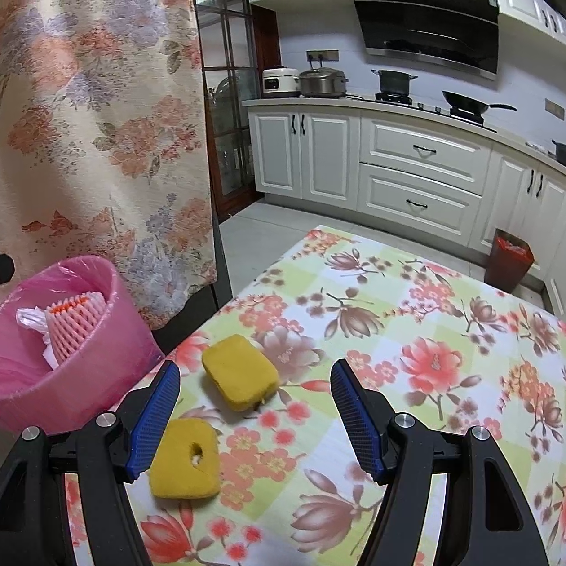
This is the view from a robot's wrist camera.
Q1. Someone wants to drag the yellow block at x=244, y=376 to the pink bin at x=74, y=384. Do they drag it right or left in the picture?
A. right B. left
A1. B.

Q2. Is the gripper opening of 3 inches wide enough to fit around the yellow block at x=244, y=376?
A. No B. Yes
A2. B.

